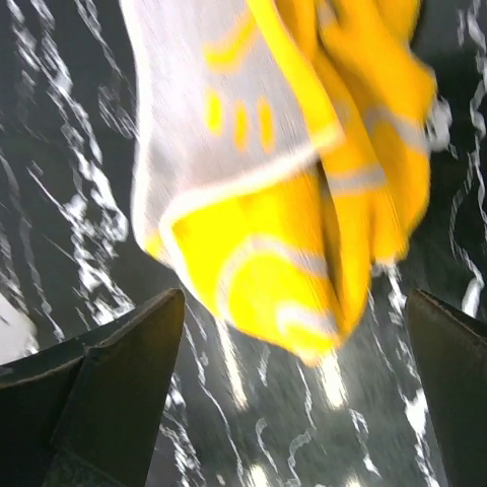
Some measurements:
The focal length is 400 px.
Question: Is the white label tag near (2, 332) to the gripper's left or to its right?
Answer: left

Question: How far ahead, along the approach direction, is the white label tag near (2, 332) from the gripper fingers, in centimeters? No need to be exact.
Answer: 9 cm

